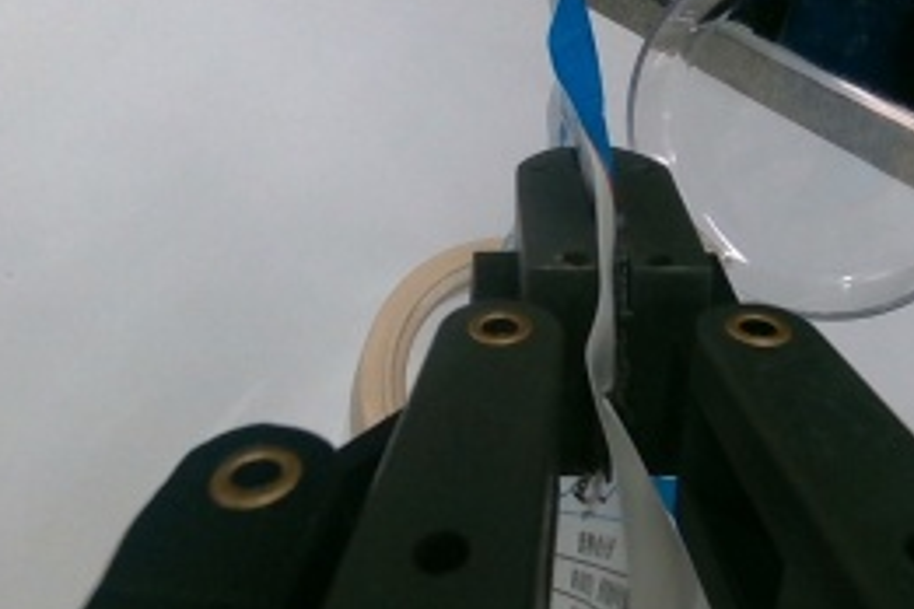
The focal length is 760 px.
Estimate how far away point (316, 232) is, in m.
0.282
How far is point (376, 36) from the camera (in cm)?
34.7
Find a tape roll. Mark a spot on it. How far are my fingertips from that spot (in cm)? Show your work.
Where the fingertips would meet: pixel (604, 274), depth: about 11.2 cm
Tape roll: pixel (397, 337), depth: about 16.6 cm
Ahead = object depth - fingertip depth = 16.6 - 11.2 = 5.4 cm
Right of the fingertips: about -4.0 cm
Down from the fingertips: about 1.7 cm
Total distance = sqrt(ahead^2 + right^2 + down^2) = sqrt(5.4^2 + (-4.0)^2 + 1.7^2) = 6.9 cm
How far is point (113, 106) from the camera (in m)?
0.288
